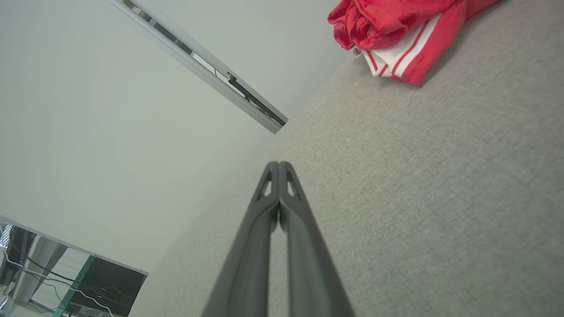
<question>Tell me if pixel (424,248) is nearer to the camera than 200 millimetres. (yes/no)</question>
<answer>Yes</answer>
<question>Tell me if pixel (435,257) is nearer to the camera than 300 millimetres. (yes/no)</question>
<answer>Yes</answer>
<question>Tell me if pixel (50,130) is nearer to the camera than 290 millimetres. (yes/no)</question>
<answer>No</answer>
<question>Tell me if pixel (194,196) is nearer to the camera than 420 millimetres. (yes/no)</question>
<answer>No</answer>
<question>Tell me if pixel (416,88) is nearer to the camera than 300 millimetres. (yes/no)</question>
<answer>Yes</answer>
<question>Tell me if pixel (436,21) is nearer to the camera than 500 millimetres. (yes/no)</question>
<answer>Yes</answer>
